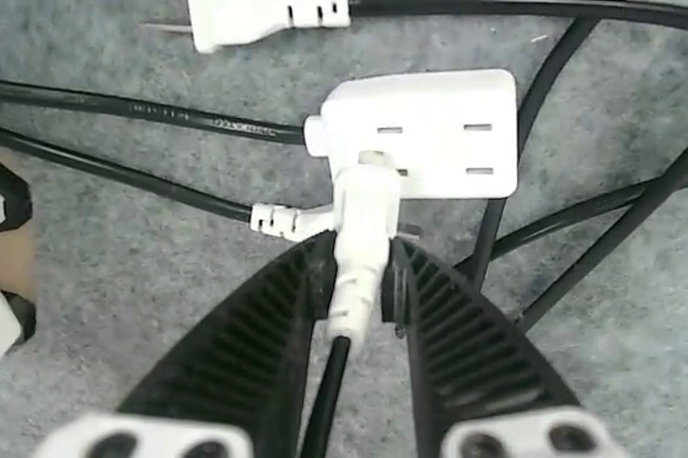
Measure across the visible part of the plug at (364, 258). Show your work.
Physical span ≈ 1.2 cm
Edges: (335, 257), (388, 259)
Span in the image = sqrt((388 - 335)^2 + (259 - 257)^2) = 53 px
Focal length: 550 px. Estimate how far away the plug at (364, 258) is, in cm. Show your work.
Distance = focal length * physical span / span in the image = 550 * 1.2 / 53 = 12.5 cm
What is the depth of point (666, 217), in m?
0.168
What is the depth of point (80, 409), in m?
0.226
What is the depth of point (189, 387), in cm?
8.3
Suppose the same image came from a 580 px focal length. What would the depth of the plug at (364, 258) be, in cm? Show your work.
Distance = focal length * physical span / span in the image = 580 * 1.2 / 53 = 13.1 cm
